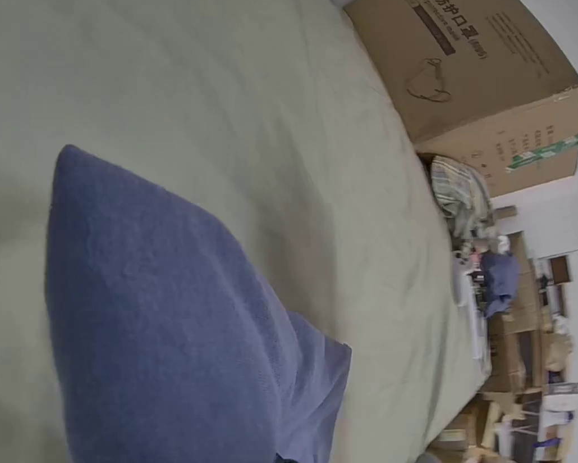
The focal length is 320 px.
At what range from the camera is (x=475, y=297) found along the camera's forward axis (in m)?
0.828

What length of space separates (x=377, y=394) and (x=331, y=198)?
22.4 cm

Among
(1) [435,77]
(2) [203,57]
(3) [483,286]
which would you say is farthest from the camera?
(3) [483,286]

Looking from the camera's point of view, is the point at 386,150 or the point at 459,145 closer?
the point at 386,150

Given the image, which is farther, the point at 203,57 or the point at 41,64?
the point at 203,57

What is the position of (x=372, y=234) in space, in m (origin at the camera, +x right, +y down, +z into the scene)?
(0.108, 0.000, 0.409)

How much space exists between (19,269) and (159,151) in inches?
4.85

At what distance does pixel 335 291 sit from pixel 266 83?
239 mm

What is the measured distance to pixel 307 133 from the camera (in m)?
0.368

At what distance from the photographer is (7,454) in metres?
0.080

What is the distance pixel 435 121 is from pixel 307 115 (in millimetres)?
500

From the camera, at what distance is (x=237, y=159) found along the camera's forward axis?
10.40 inches

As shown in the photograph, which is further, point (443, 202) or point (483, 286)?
point (483, 286)

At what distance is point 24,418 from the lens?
9.5 cm

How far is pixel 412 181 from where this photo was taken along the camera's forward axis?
0.642m

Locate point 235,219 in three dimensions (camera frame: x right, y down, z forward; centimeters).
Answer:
(-4.0, -1.0, 24.0)

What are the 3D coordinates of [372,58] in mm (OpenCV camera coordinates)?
(266, -514, 862)

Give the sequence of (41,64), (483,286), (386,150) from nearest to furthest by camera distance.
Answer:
(41,64) < (386,150) < (483,286)

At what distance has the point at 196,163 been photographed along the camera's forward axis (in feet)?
0.756

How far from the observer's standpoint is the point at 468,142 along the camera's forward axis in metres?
0.728

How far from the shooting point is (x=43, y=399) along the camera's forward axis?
10.6 centimetres

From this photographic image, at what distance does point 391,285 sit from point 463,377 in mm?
413

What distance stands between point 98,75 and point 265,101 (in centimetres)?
17.6
